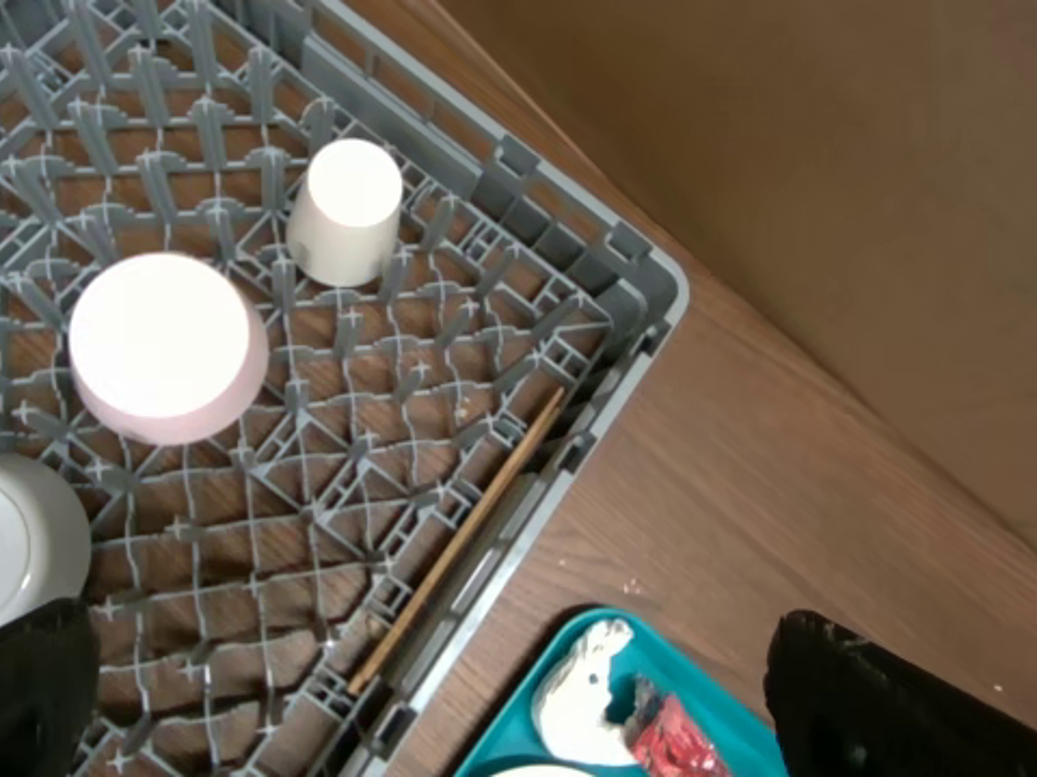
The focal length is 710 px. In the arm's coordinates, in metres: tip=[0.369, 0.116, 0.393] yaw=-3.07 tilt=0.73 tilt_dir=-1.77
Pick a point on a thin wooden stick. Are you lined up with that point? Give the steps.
Thin wooden stick: pixel (536, 430)
Spot straight below the gripper: (295, 575)
Gap right in the picture ≈ 0.166 m
Gap up in the picture ≈ 0.103 m
Picture right, in the arm's axes = (cos(yaw), sin(yaw)) = (cos(-3.07), sin(-3.07)) = (-0.997, -0.072)
Picture up, in the arm's axes = (-sin(yaw), cos(yaw)) = (0.072, -0.997)
Move = gap right × picture right + gap up × picture up = 0.166 × (-0.997, -0.072) + 0.103 × (0.072, -0.997) = (-0.158, -0.115) m
Target = tip + move = (0.369, 0.116) + (-0.158, -0.115) = (0.211, 0.001) m
Length of the move = √((-0.158)² + (-0.115)²) = 0.195 m
Lined up (within 0.02 m)? 0.195 ≥ 0.02, so no
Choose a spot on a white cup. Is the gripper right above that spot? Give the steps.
White cup: pixel (344, 214)
Spot straight below the gripper: (295, 575)
Gap right in the picture ≈ 0.013 m
Gap up in the picture ≈ 0.211 m
Picture right, in the arm's axes = (cos(yaw), sin(yaw)) = (cos(-3.07), sin(-3.07)) = (-0.997, -0.072)
Picture up, in the arm's axes = (-sin(yaw), cos(yaw)) = (0.072, -0.997)
Move = gap right × picture right + gap up × picture up = 0.013 × (-0.997, -0.072) + 0.211 × (0.072, -0.997) = (0.002, -0.211) m
Target = tip + move = (0.369, 0.116) + (0.002, -0.211) = (0.371, -0.095) m
Length of the move = √(0.002² + (-0.211)²) = 0.211 m
Lined up (within 0.02 m)? 0.211 ≥ 0.02, so no
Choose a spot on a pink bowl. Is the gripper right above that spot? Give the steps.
Pink bowl: pixel (167, 331)
Spot straight below the gripper: (295, 575)
Gap right in the picture ≈ -0.083 m
Gap up in the picture ≈ 0.136 m
Picture right, in the arm's axes = (cos(yaw), sin(yaw)) = (cos(-3.07), sin(-3.07)) = (-0.997, -0.072)
Picture up, in the arm's axes = (-sin(yaw), cos(yaw)) = (0.072, -0.997)
Move = gap right × picture right + gap up × picture up = -0.083 × (-0.997, -0.072) + 0.136 × (0.072, -0.997) = (0.093, -0.130) m
Target = tip + move = (0.369, 0.116) + (0.093, -0.130) = (0.462, -0.014) m
Length of the move = √(0.093² + (-0.130)²) = 0.160 m
Lined up (within 0.02 m)? 0.160 ≥ 0.02, so no
